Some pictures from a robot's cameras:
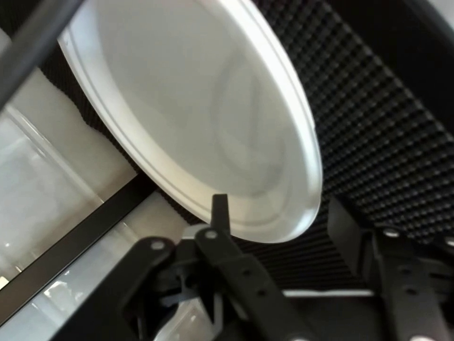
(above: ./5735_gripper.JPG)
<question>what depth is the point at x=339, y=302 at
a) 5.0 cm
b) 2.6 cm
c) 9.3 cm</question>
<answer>c</answer>
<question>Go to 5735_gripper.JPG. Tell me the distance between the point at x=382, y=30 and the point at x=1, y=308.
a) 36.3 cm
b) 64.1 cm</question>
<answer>a</answer>
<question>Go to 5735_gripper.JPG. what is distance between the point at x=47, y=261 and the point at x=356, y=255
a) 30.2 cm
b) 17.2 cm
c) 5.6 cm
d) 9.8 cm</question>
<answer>a</answer>
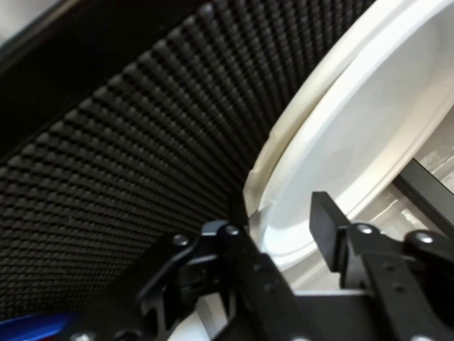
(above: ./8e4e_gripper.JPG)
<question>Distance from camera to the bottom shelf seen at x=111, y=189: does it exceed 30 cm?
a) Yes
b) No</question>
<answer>b</answer>
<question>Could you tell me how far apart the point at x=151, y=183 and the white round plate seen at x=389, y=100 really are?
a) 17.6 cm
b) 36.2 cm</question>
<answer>a</answer>
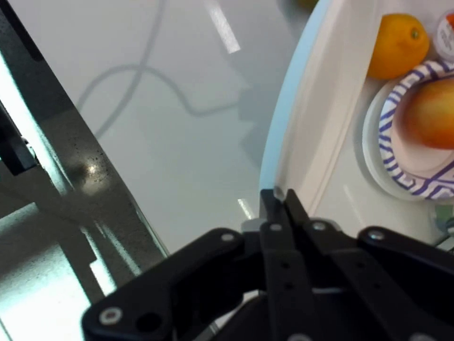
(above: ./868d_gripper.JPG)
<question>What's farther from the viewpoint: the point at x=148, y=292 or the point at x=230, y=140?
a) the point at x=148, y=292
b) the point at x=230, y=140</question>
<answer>b</answer>
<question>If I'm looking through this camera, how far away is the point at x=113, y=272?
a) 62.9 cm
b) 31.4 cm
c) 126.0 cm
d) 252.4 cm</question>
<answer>c</answer>
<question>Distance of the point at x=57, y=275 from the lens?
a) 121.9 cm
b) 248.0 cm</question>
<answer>a</answer>
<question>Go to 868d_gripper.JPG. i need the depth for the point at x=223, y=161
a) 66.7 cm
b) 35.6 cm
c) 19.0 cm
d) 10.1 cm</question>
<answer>b</answer>
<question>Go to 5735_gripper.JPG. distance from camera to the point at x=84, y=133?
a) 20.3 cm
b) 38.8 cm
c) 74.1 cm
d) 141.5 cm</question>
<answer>b</answer>
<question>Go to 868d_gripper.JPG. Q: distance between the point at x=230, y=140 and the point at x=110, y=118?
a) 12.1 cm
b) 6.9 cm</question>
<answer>a</answer>
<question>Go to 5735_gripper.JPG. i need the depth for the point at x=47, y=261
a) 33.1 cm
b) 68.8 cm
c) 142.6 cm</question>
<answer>a</answer>
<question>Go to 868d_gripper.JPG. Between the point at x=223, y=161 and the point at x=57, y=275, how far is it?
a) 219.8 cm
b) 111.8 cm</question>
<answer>b</answer>
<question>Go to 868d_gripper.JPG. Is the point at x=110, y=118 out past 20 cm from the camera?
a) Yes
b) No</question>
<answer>a</answer>
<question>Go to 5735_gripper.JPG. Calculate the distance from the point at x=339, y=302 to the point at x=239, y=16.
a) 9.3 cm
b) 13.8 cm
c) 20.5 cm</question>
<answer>a</answer>
